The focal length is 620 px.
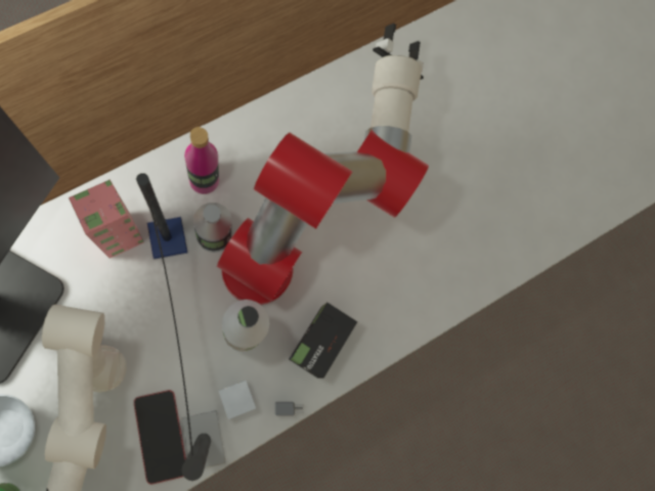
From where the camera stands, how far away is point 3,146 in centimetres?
82.2

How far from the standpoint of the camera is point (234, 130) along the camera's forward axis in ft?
4.09

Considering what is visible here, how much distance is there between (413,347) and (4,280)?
0.78m

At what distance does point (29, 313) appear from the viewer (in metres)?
1.10

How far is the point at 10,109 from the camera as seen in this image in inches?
48.38

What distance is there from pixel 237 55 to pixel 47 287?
0.79 m

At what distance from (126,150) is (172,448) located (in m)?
0.94

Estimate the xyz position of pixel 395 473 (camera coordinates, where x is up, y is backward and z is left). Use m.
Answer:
(-0.680, -1.859, -0.202)

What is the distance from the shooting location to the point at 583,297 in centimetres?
207.5

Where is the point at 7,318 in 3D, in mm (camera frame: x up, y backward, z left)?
(-134, -1092, 585)

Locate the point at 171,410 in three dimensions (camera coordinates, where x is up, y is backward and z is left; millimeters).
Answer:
(-301, -1107, 284)

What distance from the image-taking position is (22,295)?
1.10 m

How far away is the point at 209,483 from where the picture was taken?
1.77 m

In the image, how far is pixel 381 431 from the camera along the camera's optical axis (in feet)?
6.16

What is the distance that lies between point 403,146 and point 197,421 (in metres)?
0.61

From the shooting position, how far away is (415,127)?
1312 millimetres

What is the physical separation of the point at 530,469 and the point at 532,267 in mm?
927
